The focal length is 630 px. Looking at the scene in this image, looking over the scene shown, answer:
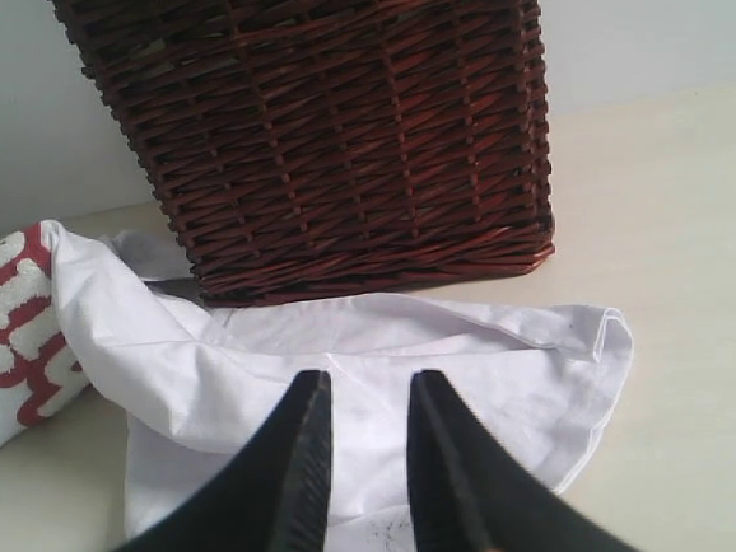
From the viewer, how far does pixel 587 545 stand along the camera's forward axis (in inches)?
2.63

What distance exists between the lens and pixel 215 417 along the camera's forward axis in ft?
1.08

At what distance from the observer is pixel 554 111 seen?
678 mm

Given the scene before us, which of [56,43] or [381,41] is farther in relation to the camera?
[56,43]

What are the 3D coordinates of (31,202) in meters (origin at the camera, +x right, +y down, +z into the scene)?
(-0.406, -0.089, 0.760)

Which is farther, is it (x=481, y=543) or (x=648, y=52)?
(x=648, y=52)

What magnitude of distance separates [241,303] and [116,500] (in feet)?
0.57

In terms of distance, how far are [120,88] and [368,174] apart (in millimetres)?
170

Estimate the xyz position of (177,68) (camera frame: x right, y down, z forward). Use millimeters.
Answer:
(-119, -130, 386)

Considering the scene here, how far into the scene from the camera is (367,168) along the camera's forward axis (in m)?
0.42

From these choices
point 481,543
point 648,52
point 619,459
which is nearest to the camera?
point 481,543

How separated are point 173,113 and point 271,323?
0.554ft

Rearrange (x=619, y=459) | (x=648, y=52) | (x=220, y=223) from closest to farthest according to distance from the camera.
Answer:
(x=619, y=459)
(x=220, y=223)
(x=648, y=52)

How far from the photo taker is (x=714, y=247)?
43.9 cm

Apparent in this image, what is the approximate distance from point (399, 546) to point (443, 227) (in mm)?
217

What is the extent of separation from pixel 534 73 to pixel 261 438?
357 mm

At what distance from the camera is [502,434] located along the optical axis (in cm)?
34.8

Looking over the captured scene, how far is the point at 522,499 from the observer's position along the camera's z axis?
76 mm

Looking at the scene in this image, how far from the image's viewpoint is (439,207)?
0.44m

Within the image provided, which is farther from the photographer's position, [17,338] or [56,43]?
[56,43]

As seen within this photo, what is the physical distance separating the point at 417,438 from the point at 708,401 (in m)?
0.29

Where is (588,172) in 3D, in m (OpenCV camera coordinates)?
(0.199, -0.094, 0.565)

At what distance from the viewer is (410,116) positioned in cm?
39.6
